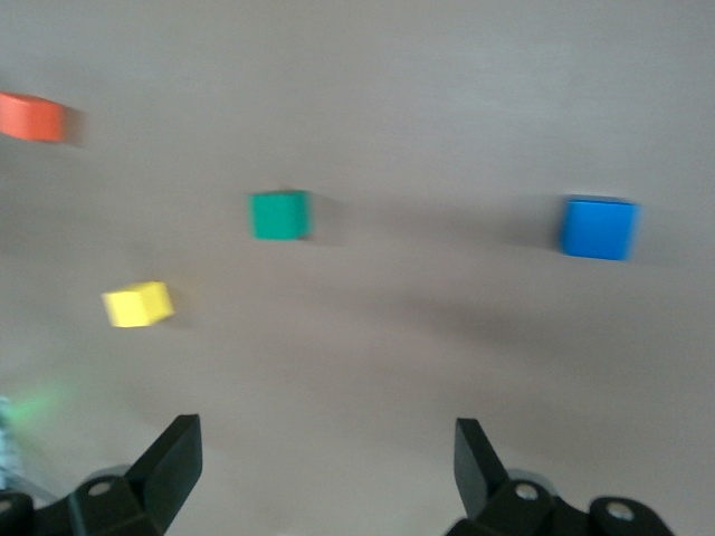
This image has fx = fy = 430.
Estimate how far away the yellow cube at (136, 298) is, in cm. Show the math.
True size ≈ 5.7 cm
Edge pixels: (132, 284), (144, 325)
Size in the image = √((144 - 132)² + (325 - 284)²) = 43 px
Distance from the camera = focal length × true size / size in the image = 430 × 5.7 / 43 = 57.0 cm
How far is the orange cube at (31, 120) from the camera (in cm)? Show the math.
True size ≈ 5.5 cm
Edge pixels: (30, 140), (33, 96)
Size in the image = √((33 - 30)² + (140 - 96)²) = 44 px
Distance from the camera = focal length × true size / size in the image = 430 × 5.5 / 44 = 53.8 cm
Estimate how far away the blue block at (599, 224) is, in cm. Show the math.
True size ≈ 5.0 cm
Edge pixels: (594, 256), (604, 199)
Size in the image = √((604 - 594)² + (256 - 199)²) = 58 px
Distance from the camera = focal length × true size / size in the image = 430 × 5.0 / 58 = 37.1 cm
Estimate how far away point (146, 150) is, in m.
0.55
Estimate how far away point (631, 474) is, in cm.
46.2
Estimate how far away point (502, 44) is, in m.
0.40
